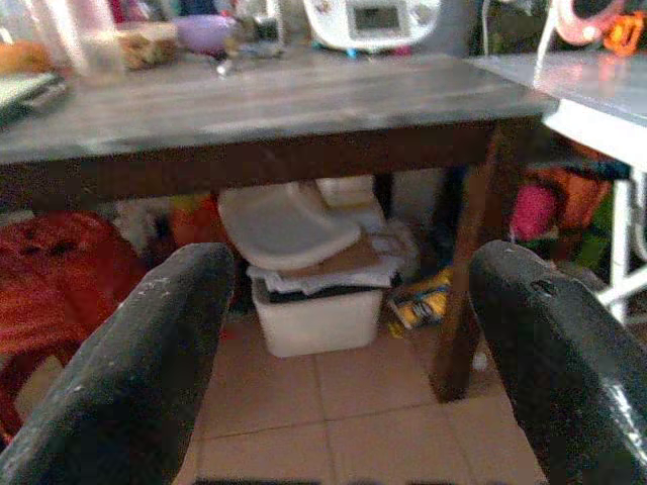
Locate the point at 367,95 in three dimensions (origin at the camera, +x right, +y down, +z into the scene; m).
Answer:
(0.057, -0.209, 0.587)

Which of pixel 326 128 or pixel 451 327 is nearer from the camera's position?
pixel 326 128

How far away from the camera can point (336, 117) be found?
50.7 cm

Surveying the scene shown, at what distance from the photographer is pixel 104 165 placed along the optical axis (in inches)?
18.96

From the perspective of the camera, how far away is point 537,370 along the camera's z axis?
7.1cm

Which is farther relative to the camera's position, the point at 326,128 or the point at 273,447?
the point at 273,447

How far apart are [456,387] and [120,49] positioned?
971 mm

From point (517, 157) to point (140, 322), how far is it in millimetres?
602

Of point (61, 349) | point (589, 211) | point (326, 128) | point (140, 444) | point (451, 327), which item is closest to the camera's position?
point (140, 444)

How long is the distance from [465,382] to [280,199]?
0.687m

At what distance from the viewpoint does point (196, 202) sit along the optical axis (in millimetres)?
1103

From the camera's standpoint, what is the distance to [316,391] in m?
1.017

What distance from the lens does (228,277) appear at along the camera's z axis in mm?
99

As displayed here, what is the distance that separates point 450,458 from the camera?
86.6 centimetres

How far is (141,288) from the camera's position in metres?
0.074

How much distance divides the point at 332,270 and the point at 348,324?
14.6 cm

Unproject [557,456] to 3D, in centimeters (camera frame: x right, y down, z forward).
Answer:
(3.8, 3.5, 6.7)

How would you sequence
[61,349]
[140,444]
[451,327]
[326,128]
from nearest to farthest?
[140,444]
[326,128]
[61,349]
[451,327]

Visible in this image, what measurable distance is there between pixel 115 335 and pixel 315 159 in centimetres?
47.8

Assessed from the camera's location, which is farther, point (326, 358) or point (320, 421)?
point (326, 358)

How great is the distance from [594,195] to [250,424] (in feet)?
3.209

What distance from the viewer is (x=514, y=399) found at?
0.080m

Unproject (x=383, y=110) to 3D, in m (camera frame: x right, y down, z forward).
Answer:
(0.072, -0.169, 0.528)
